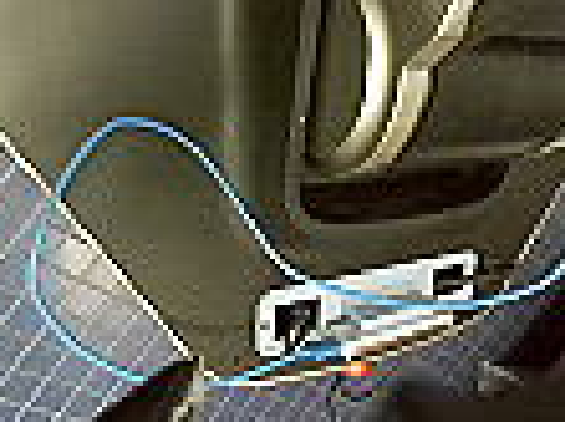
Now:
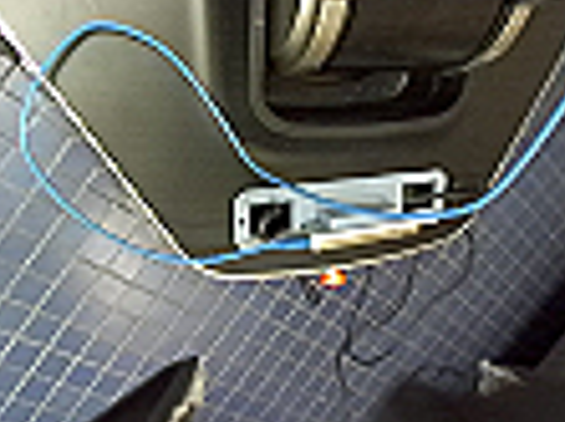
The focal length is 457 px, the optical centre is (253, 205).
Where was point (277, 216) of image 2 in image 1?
[307, 320]
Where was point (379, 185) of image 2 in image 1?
[409, 272]
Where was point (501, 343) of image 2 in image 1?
hidden
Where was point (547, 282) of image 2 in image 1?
[532, 309]
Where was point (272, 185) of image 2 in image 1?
[299, 283]
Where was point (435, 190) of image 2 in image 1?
[465, 273]
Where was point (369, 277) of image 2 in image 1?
hidden
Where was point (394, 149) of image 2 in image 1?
[427, 235]
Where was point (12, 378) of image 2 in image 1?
out of view
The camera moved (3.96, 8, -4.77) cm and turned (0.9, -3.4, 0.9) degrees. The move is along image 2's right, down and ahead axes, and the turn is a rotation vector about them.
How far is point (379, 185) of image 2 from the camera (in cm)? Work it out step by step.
Match in image 1: (409, 272)
Lens distortion: small
Without the rotation = (409, 272) rotated by (-0.9, 3.4, -0.9) degrees = (441, 278)
Parallax in y = 278 - 185 = 93 px
Pixels from centre = 278 - 205 = 73 px
Depth = (focal length * move down - pixels from centre * move ahead) / parallax = (457 * 8 - 73 * (-4.77)) / 93 = (3656 - (-348.21)) / 93 = 4004.21 / 93 = 43.1 cm
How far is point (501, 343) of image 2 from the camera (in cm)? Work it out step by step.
Match in image 1: hidden, so can't triangulate
Depth by eye ~ 121.0 cm
